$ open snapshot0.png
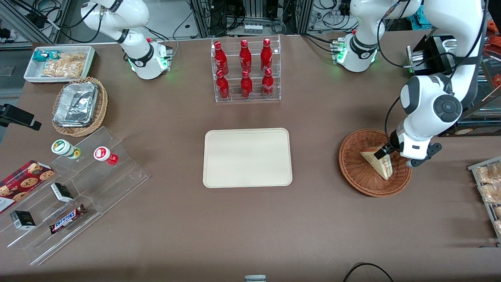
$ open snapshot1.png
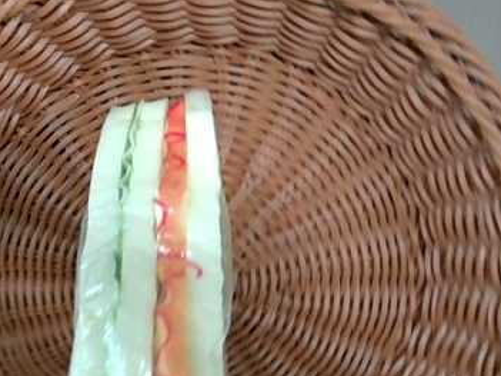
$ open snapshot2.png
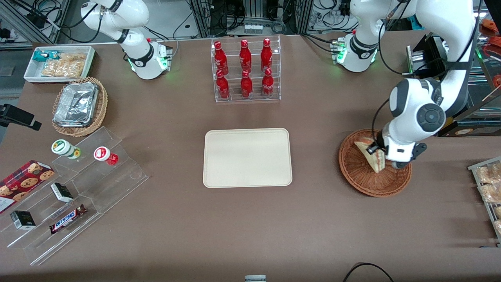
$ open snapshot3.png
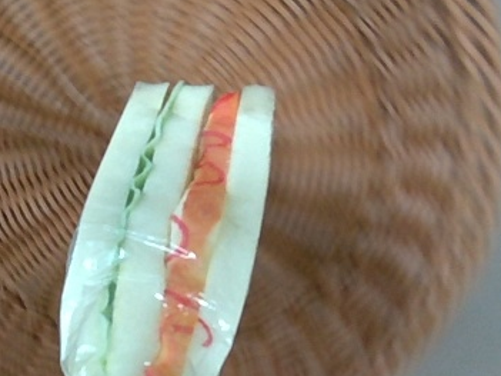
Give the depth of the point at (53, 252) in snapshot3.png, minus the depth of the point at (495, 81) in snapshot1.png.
5.1 cm
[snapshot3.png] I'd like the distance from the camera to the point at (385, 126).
25.9 cm
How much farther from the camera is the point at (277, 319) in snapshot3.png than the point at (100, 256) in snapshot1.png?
9.6 cm
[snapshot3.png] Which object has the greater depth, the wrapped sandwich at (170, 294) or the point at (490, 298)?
the point at (490, 298)
